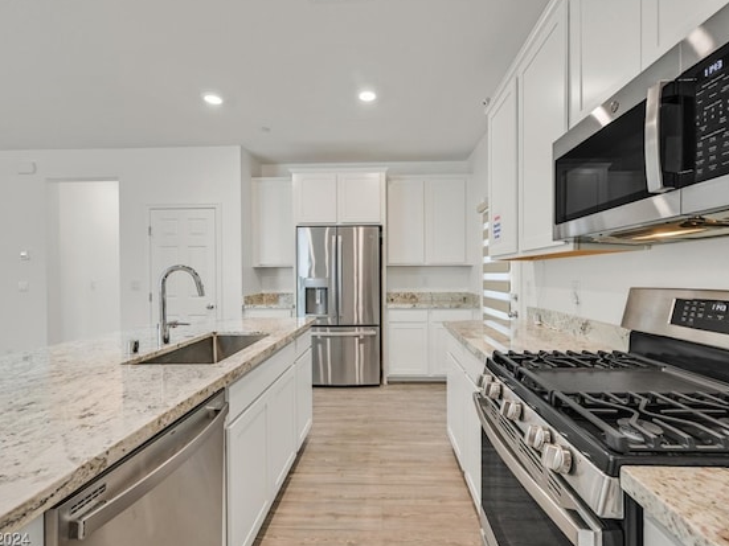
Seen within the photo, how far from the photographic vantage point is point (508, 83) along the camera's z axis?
2210mm

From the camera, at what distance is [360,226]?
4.48 m

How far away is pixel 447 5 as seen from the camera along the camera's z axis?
2.16m

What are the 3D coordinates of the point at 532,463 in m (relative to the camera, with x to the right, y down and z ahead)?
(0.41, 0.46, 0.95)

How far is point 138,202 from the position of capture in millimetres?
4620

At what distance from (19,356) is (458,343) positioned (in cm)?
207

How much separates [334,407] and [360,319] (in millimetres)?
1048

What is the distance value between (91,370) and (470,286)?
4.12 meters

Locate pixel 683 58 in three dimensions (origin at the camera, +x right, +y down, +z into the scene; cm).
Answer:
(70, -47, 85)

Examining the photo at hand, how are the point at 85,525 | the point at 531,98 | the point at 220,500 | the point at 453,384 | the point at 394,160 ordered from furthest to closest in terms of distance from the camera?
the point at 394,160 → the point at 453,384 → the point at 531,98 → the point at 220,500 → the point at 85,525

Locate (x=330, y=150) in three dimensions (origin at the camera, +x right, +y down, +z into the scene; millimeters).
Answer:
(-391, -1421, 4607)

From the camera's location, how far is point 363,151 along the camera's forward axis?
15.3ft

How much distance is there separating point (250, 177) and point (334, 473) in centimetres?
358

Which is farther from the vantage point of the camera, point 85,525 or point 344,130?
point 344,130

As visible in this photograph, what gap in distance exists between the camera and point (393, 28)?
2.37 meters

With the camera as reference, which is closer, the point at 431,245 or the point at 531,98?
the point at 531,98

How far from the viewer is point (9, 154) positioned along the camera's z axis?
15.4 ft

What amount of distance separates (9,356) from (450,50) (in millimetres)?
2875

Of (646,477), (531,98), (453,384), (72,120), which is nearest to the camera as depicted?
(646,477)

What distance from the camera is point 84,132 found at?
4.15 meters

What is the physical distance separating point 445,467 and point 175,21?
3153 mm

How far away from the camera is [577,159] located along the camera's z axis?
137 cm

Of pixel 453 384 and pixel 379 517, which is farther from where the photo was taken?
pixel 453 384
